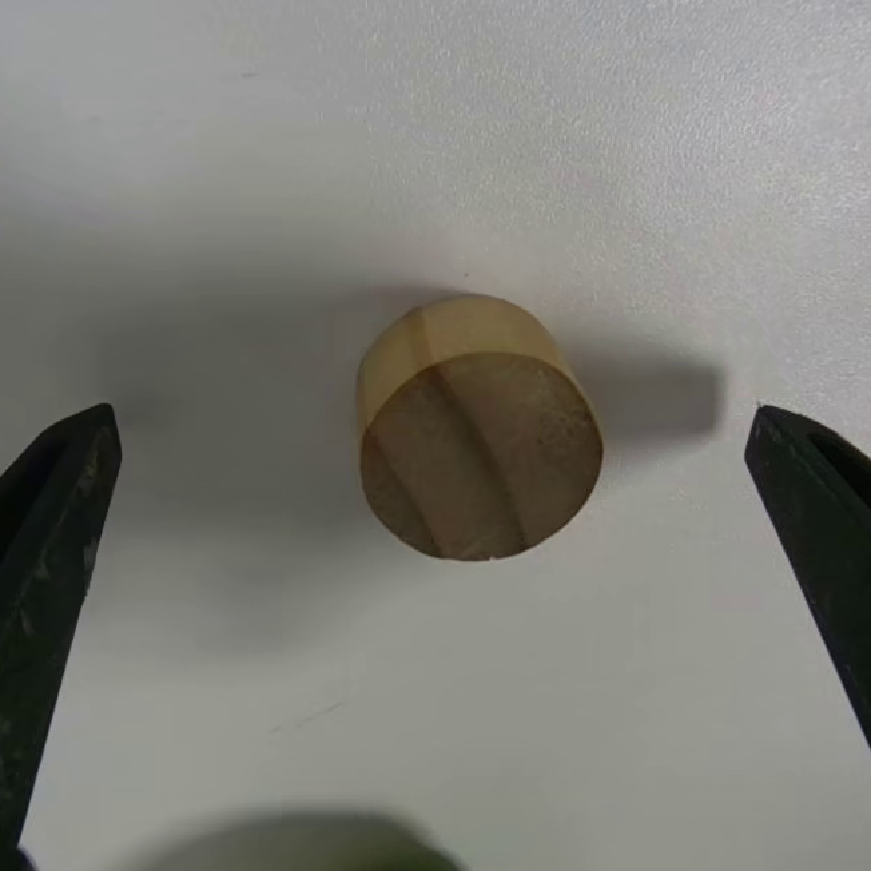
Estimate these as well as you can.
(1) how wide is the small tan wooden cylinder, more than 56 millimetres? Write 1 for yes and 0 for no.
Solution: 0
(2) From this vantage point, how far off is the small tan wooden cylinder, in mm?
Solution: approximately 113 millimetres
